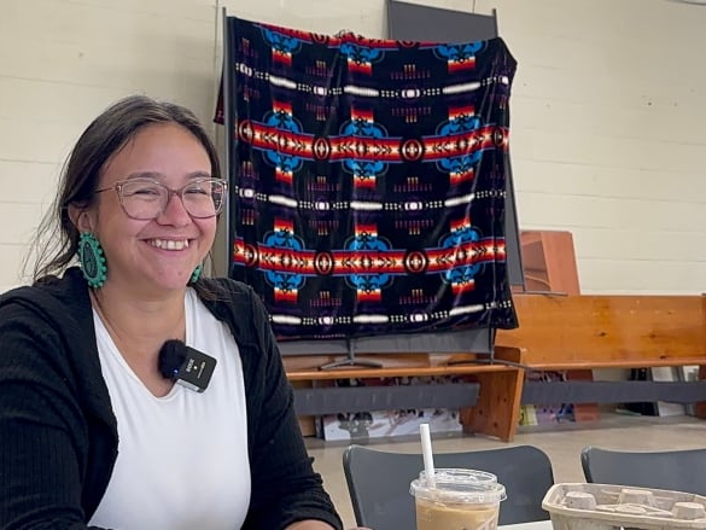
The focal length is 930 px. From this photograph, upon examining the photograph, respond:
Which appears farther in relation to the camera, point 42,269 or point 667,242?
point 667,242

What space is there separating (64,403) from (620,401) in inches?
216

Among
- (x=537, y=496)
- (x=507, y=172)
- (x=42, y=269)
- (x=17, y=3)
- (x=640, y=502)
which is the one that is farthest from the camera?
(x=507, y=172)

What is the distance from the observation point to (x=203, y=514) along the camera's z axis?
147 centimetres

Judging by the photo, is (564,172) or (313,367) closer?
(313,367)

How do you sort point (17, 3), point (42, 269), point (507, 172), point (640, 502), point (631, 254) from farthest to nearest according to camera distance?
1. point (631, 254)
2. point (507, 172)
3. point (17, 3)
4. point (42, 269)
5. point (640, 502)

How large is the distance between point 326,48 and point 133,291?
12.7 feet

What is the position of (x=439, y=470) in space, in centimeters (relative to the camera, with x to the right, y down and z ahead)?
(12, 29, 134)

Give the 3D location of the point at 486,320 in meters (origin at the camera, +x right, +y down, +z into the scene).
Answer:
(0.78, 0.32, 5.47)

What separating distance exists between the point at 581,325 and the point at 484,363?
31.0 inches

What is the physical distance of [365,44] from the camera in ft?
17.3

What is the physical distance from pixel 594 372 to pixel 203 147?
5.53m

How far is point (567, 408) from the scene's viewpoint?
6361mm

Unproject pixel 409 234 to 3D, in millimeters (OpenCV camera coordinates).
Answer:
(324, -173, 5342)

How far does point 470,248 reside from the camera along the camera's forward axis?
5.41 m

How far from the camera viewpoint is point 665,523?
1155 millimetres

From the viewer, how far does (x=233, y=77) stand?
488 centimetres

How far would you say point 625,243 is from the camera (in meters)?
6.77

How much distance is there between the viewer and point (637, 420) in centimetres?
648

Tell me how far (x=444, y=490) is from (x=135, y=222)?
0.64 metres

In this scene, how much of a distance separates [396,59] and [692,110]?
281 centimetres

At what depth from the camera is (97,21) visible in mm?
4925

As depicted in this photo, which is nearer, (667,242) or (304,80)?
(304,80)
